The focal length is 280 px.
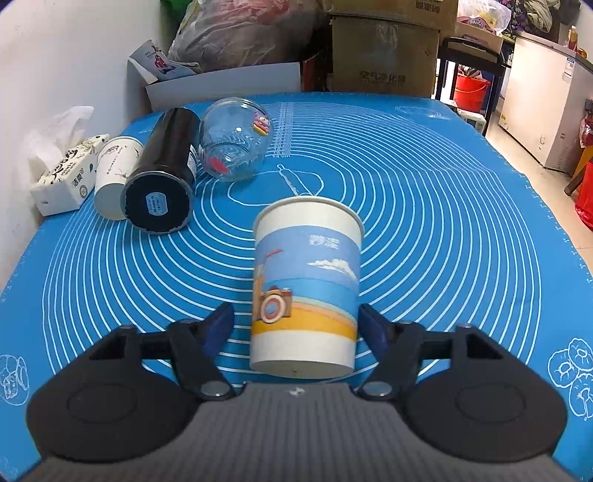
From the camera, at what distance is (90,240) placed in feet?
0.78

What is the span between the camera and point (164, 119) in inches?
11.31

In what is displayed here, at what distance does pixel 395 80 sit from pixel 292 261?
58.7cm

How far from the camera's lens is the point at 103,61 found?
35.8 cm

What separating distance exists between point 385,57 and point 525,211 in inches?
17.81

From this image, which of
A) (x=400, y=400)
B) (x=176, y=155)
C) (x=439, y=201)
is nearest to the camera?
(x=400, y=400)

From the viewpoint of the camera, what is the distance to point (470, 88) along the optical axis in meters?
1.58

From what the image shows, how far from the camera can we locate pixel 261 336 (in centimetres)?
12.0

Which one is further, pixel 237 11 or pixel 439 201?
pixel 237 11

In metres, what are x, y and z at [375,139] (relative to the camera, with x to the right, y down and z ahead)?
(0.105, -0.140, 0.346)

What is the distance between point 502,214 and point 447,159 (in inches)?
4.30

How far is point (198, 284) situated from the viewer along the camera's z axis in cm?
19.6

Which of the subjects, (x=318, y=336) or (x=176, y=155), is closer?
(x=318, y=336)

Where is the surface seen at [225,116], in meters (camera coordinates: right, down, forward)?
(-0.072, -0.126, 0.251)

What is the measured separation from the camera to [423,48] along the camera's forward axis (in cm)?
45.2

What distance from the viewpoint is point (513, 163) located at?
122.3 centimetres

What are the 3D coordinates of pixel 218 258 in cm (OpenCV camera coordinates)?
(-6.2, 1.3, 21.4)

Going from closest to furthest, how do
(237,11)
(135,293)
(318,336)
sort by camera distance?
(318,336) → (135,293) → (237,11)

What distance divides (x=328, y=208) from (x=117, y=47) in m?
0.61

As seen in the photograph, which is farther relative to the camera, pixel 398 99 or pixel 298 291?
pixel 398 99

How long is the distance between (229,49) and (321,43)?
0.816 feet

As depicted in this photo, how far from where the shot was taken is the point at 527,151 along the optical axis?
1.34 meters

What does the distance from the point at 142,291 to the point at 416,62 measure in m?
0.65
